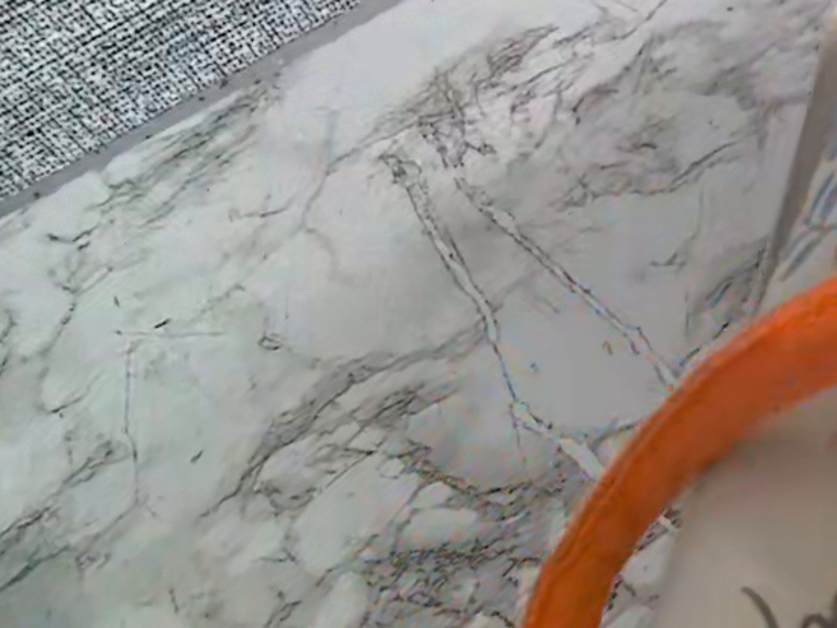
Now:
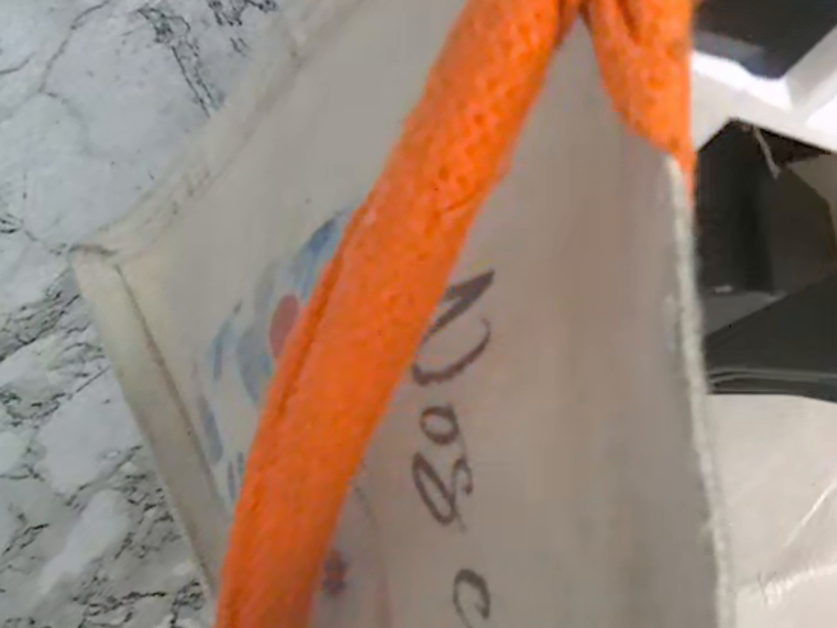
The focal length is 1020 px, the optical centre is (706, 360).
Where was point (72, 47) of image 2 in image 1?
[326, 190]
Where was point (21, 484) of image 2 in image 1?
[281, 566]
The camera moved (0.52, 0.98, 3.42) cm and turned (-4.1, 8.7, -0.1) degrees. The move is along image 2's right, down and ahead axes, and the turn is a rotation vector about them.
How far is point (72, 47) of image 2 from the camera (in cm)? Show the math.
Match in image 1: (326, 190)
Lens distortion: small, but non-square pixels can throw off triangulation
Depth ≈ 42.8 cm
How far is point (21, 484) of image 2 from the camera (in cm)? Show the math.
Match in image 1: (281, 566)
Lens distortion: small, but non-square pixels can throw off triangulation
Depth ≈ 37.3 cm
